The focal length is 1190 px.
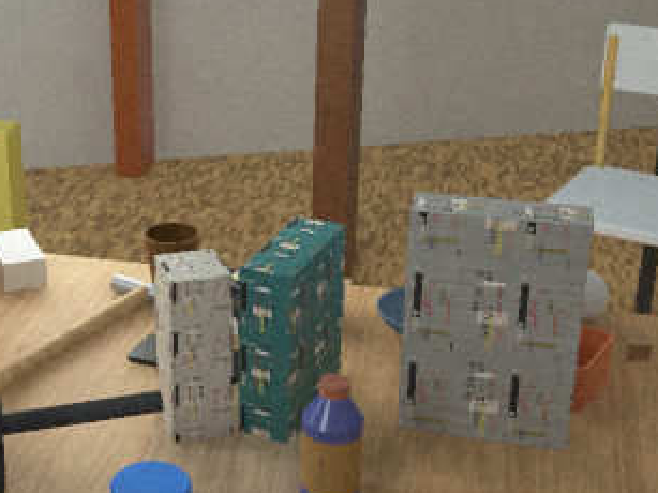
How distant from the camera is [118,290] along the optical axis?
166.1cm

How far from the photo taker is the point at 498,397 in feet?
4.422

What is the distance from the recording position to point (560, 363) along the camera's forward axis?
1.320 meters

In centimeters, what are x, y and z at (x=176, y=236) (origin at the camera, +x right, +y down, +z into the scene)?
(-21.8, -1.3, 170.6)

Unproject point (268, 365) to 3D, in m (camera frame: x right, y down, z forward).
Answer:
(-0.066, 0.130, 1.309)

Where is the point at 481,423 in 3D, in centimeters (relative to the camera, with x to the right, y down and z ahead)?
(16.5, 19.5, 136.4)

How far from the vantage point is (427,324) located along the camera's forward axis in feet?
4.358

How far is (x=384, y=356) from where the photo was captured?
1.539 metres

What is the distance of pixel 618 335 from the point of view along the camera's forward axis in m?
1.591

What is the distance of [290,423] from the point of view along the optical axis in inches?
52.34

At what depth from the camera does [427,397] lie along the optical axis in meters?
1.363

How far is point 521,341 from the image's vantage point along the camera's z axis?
4.322 feet

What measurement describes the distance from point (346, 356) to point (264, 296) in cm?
28.4
